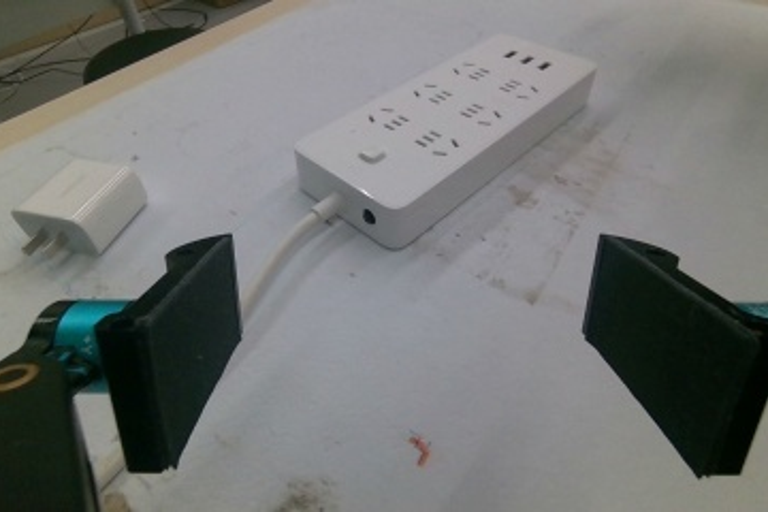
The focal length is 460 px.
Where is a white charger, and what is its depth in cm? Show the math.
Position in the image: (77, 212)
Opposite edges: (31, 252), (130, 170)
Apparent size = √((130 - 31)² + (252 - 170)²) = 129 px
True size ≈ 6.9 cm
Distance from the camera = focal length × true size / apparent size = 460 × 6.9 / 129 = 24.6 cm
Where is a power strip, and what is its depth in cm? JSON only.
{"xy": [406, 154], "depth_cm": 25.9}
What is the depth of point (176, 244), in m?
0.258
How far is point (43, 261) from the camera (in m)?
0.252
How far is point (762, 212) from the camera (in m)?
0.261
